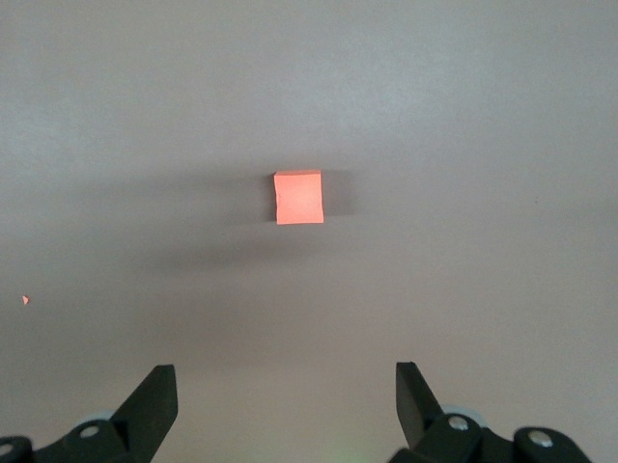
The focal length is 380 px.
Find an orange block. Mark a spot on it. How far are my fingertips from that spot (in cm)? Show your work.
Where the fingertips would meet: pixel (286, 368), depth ≈ 16.4 cm
Orange block: pixel (296, 187), depth ≈ 46.8 cm
Ahead = object depth - fingertip depth = 46.8 - 16.4 = 30.4 cm
Right of the fingertips ≈ -0.7 cm
Down from the fingertips ≈ -11.7 cm
Total distance = sqrt(ahead^2 + right^2 + down^2) = sqrt(30.4^2 + (-0.7)^2 + (-11.7)^2) = 32.6 cm
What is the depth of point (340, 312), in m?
0.574
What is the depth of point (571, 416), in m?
0.625
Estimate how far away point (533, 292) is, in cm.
56.4
